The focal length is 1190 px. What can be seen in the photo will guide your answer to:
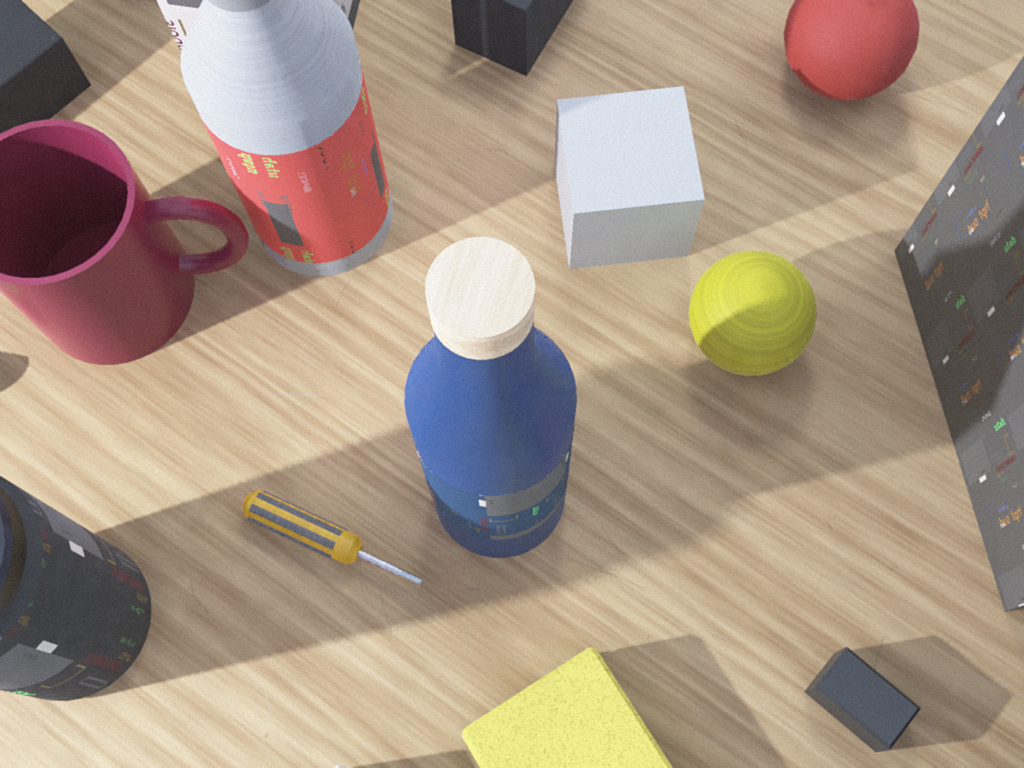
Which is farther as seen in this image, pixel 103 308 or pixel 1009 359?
pixel 103 308

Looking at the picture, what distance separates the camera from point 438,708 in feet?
1.684

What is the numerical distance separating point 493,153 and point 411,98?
0.053 meters

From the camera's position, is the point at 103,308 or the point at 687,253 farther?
the point at 687,253

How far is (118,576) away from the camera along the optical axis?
48.5 cm

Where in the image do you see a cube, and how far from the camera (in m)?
(627, 177), 0.531 m

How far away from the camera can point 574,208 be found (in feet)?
1.728

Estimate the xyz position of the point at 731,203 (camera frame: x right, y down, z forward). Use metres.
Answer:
(0.109, -0.089, 0.591)

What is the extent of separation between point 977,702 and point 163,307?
1.312ft

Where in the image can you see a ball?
[752,313]

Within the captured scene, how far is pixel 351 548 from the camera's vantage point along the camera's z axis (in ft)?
1.716

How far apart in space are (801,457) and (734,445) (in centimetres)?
3.1

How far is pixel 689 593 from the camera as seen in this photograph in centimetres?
52.8

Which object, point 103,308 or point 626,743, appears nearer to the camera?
point 626,743

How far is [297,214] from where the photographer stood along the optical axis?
0.520 m

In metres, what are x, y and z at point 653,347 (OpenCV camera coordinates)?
(0.067, -0.017, 0.567)

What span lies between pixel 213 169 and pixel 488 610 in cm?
26.2

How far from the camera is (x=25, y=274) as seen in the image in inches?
22.01

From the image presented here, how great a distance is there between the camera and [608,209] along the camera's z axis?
526 mm
